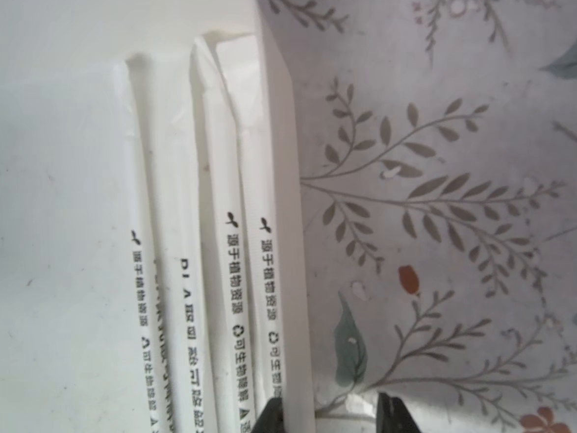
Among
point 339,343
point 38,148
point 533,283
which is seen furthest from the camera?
point 38,148

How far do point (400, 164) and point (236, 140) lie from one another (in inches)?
2.27

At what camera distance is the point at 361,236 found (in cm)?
11.2

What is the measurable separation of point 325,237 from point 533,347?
7.6 cm

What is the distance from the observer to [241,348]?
0.407 ft

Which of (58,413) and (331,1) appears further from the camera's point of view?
(58,413)

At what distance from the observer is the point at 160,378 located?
133 mm

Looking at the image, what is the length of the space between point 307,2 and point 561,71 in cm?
8.2

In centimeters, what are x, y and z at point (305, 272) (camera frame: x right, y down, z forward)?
(0.7, 1.9, 11.9)

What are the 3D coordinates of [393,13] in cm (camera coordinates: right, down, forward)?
(3.4, -6.1, 10.5)

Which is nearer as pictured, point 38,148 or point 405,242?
point 405,242

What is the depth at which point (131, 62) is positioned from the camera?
0.421ft

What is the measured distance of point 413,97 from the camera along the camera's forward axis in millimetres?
104

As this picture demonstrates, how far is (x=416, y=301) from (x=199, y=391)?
8.8 centimetres

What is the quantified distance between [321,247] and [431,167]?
45 mm

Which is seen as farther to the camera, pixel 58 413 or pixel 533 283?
pixel 58 413

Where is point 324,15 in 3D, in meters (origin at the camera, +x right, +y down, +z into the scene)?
(0.013, -0.062, 0.113)

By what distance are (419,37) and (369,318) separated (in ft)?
0.291

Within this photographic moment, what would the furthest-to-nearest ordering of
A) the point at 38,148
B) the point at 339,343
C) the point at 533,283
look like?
1. the point at 38,148
2. the point at 339,343
3. the point at 533,283

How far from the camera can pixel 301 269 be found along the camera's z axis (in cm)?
11.7

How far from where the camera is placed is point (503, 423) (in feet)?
0.324

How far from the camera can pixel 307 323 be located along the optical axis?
119 millimetres

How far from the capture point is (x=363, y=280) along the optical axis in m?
0.113
